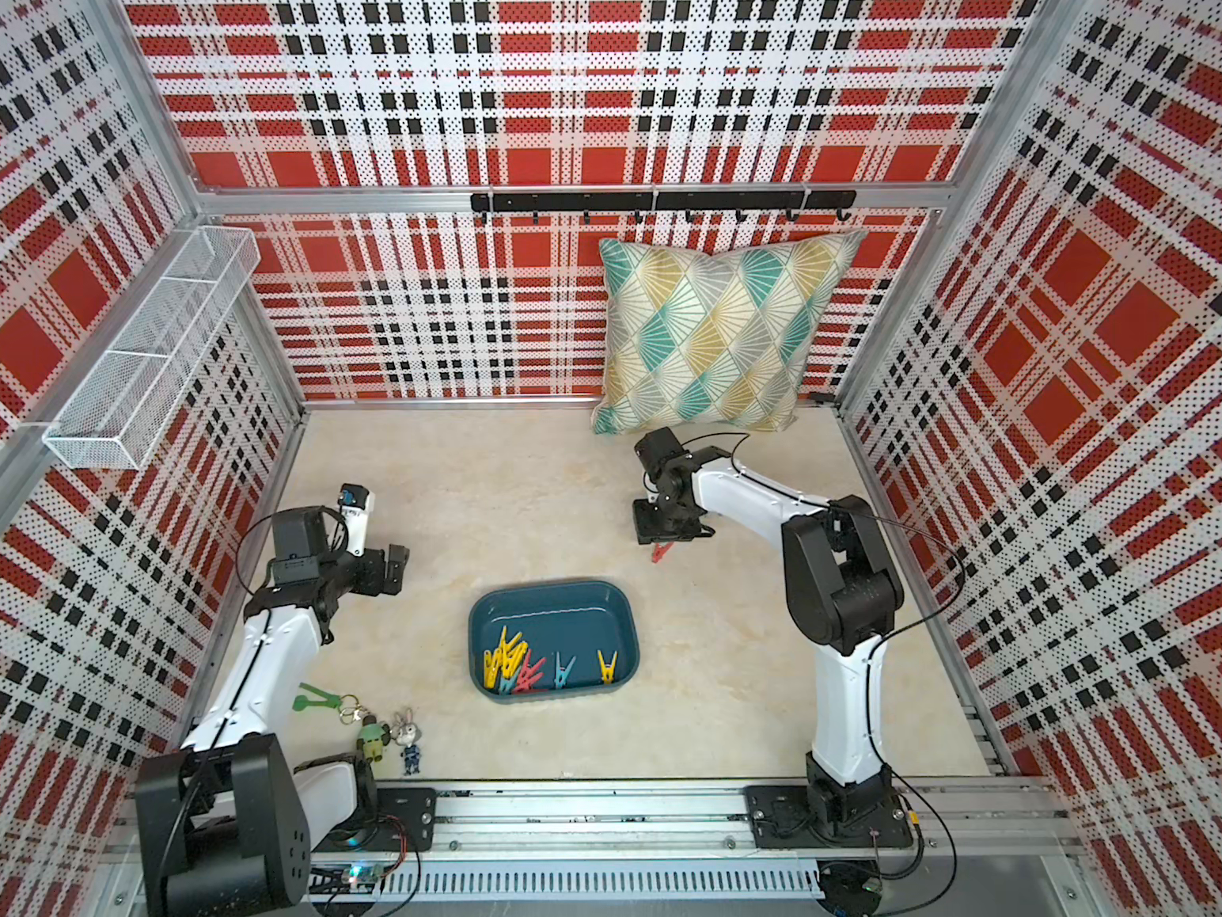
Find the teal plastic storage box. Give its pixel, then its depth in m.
(597, 614), 0.933 m
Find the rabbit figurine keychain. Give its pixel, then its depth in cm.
(407, 734), 79.7 cm
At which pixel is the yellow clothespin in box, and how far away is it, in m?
(506, 659), 0.867 m
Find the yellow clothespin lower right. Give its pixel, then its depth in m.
(607, 670), 0.866 m
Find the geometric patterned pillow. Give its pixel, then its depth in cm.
(720, 338), 95.6 cm
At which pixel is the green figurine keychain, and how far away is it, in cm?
(376, 735), 80.7 cm
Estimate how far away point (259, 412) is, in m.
1.155
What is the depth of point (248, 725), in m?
0.445
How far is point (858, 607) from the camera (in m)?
0.563
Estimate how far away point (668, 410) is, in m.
1.082
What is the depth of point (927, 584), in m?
1.022
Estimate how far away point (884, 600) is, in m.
0.564
